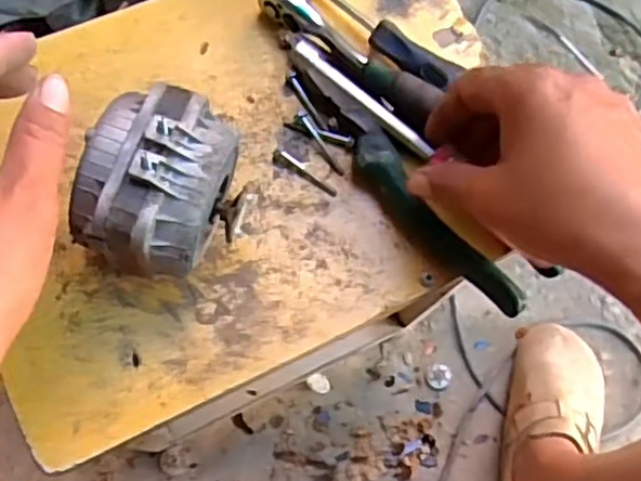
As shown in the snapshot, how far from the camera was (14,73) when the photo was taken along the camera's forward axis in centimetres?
30.4

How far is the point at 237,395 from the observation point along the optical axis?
2.285 feet

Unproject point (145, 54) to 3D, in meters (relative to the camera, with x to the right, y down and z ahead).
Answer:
(-0.105, -0.111, 0.419)

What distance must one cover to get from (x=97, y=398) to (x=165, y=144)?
0.140 metres

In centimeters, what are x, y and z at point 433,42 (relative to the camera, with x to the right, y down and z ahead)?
(7.1, -12.5, 44.3)

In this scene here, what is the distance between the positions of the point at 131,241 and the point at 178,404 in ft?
0.335

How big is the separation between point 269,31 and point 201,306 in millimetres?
173

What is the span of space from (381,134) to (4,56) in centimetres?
19.9

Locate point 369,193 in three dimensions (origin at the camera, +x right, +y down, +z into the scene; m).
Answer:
(0.028, -0.027, 0.406)

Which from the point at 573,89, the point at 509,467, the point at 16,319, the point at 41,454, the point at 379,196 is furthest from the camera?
the point at 509,467

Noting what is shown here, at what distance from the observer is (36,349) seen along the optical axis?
361mm

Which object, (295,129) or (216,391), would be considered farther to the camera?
(295,129)

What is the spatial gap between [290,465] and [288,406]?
6.2 cm

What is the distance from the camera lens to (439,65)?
0.409 m

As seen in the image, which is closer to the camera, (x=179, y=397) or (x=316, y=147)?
(x=179, y=397)

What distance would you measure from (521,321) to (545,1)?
18.43 inches

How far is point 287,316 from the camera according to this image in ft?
1.255

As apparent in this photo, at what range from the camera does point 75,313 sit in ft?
1.212

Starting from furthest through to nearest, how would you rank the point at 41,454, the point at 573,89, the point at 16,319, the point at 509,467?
1. the point at 509,467
2. the point at 41,454
3. the point at 573,89
4. the point at 16,319

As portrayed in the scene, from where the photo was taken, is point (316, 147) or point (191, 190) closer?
point (191, 190)

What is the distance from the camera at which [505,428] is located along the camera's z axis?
770 mm

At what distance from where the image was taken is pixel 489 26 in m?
0.995

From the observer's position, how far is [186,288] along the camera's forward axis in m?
0.379
